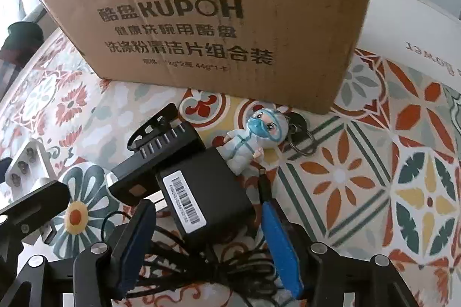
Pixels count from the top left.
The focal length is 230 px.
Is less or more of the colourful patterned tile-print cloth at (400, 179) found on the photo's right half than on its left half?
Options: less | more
more
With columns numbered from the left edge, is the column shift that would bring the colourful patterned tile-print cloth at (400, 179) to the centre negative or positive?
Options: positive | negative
negative
